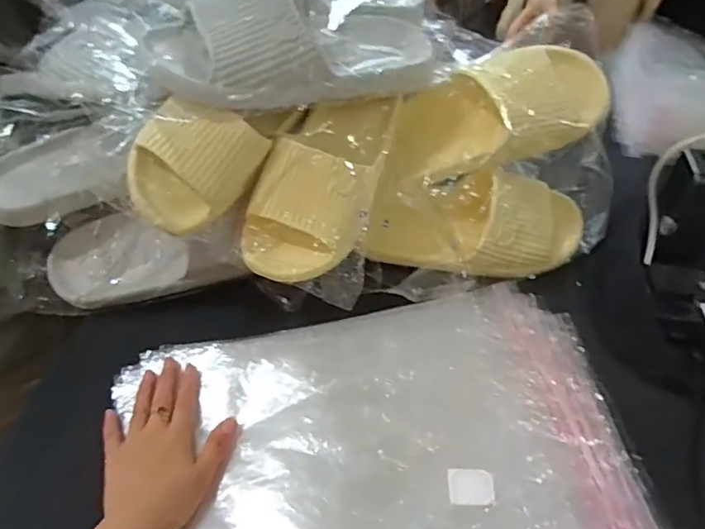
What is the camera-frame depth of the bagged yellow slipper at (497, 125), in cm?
53.4
